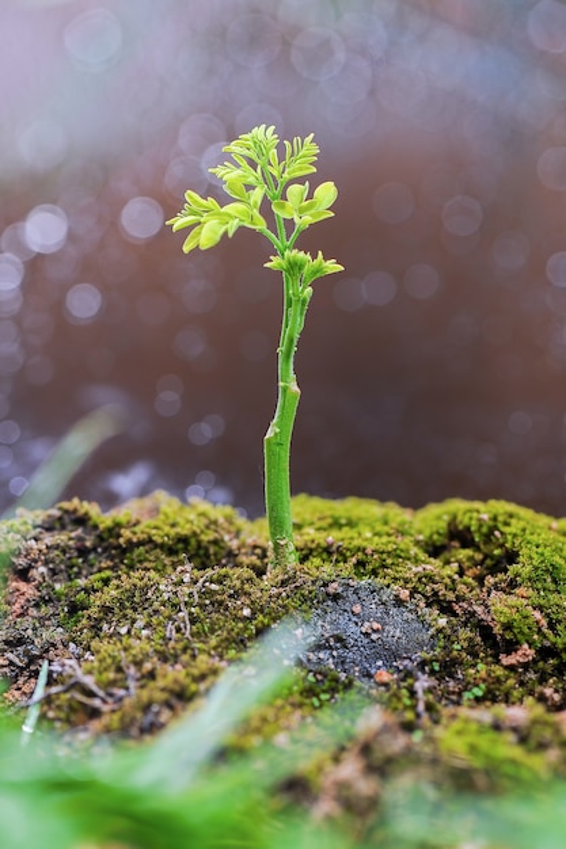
Can you estimate how long the green stem at (x=283, y=430) is in cm?
Answer:
Approximately 6.1 centimetres.
For my lab report, what is the width of the green sprout in cm?
Answer:
My estimate is 3.0 centimetres.
What is the depth value of the green stem at (x=283, y=430) in cm?
Answer:
I'd say 21.1 centimetres.
